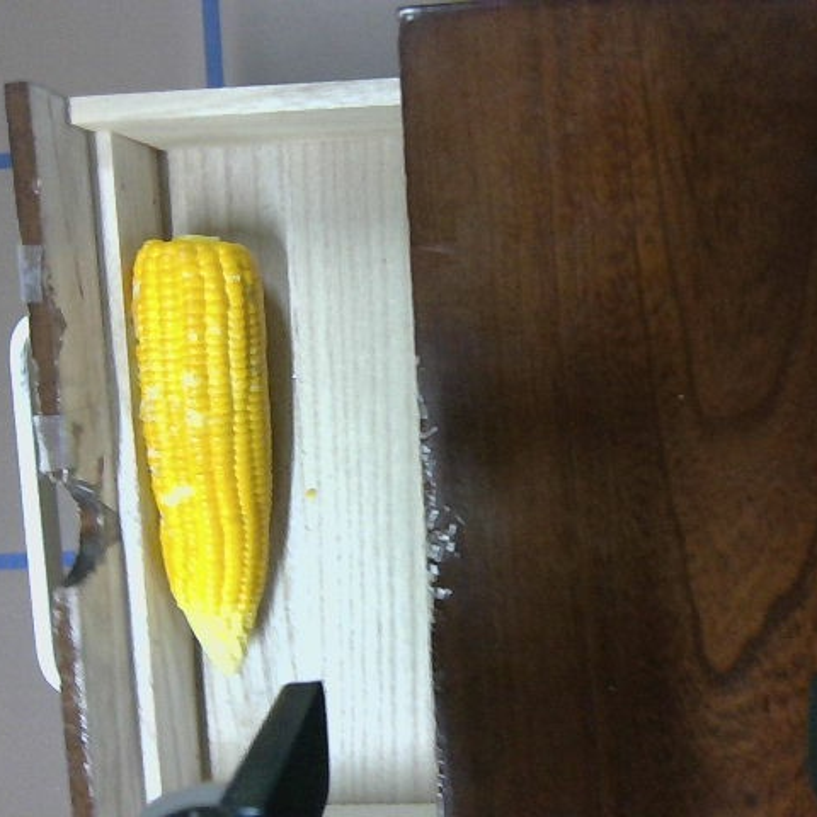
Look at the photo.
The corn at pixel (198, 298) is located 237 mm from the end effector's fingertips.
